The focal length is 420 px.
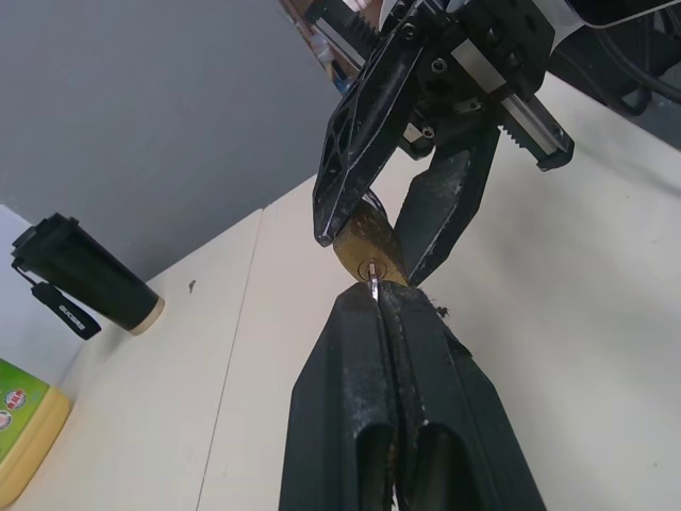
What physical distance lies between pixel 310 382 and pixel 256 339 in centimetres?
34.2

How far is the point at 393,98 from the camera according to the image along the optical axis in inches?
4.56

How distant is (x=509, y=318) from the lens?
0.245 metres

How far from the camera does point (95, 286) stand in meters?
0.540

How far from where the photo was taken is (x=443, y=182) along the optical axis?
5.24 inches

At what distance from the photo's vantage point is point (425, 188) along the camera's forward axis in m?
0.139

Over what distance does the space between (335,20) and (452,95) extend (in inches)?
1.90

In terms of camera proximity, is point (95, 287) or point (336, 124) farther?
point (95, 287)

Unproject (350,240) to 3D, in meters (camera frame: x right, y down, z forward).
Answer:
(0.003, -0.005, 0.112)

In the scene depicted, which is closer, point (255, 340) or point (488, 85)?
point (488, 85)

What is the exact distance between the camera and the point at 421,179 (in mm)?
146

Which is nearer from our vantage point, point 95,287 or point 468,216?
point 468,216

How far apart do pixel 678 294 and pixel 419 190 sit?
0.153 meters

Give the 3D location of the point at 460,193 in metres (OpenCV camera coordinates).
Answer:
(0.035, -0.019, 0.125)

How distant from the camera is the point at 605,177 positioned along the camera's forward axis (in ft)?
0.906

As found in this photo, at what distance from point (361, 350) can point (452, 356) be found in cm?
1.5

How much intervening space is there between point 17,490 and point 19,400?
3.88 inches

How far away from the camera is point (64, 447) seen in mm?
490

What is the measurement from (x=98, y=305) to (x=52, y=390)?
12.1 centimetres

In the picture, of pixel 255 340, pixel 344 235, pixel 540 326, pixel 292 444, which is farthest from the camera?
pixel 255 340

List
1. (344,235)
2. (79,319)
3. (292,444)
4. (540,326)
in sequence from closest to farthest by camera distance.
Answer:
1. (292,444)
2. (344,235)
3. (540,326)
4. (79,319)

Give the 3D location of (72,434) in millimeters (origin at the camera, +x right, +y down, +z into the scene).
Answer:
(-323, 214, 499)

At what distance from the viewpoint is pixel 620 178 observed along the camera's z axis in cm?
26.8
